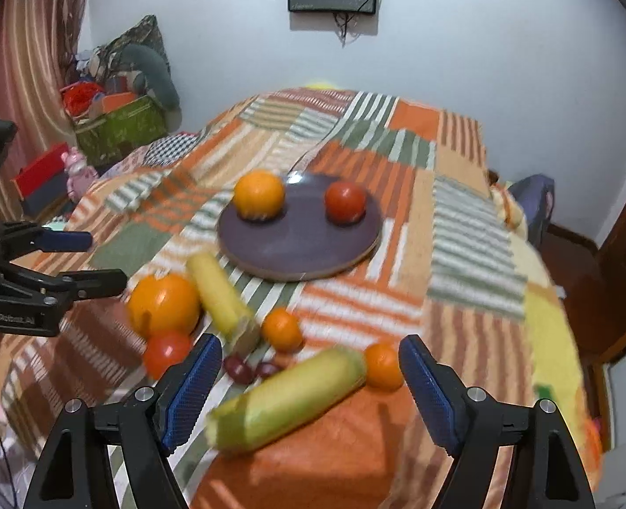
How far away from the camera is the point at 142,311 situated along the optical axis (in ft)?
0.60

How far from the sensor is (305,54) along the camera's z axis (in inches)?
42.56

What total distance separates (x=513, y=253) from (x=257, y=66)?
1.42 m

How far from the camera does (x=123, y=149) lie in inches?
37.05

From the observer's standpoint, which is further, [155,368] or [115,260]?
[115,260]

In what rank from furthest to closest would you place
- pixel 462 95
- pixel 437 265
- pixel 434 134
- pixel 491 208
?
pixel 462 95, pixel 434 134, pixel 491 208, pixel 437 265

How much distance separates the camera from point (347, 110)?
0.56 m

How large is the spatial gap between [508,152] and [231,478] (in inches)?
65.53

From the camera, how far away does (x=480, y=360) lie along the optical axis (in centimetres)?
19.2

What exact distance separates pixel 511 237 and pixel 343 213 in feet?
0.86

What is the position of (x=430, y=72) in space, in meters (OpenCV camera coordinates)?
(0.562, -0.876, 0.999)

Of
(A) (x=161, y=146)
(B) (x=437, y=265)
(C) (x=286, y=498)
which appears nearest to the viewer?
(C) (x=286, y=498)

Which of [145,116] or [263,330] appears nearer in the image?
[263,330]

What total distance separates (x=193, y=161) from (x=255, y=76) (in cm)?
112.6

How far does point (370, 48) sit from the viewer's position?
3.260 ft

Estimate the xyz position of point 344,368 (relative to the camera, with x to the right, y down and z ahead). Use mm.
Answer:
(21, 73, 164)

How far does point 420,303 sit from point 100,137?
1.66 m

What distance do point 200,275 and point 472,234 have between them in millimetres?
330

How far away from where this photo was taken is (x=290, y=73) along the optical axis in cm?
116.7

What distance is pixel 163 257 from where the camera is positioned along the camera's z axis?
11.26 inches

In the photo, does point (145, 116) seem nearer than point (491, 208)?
No

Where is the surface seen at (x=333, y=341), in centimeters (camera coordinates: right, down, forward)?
(1.7, 7.0, 21.2)

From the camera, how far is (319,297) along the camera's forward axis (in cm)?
24.2
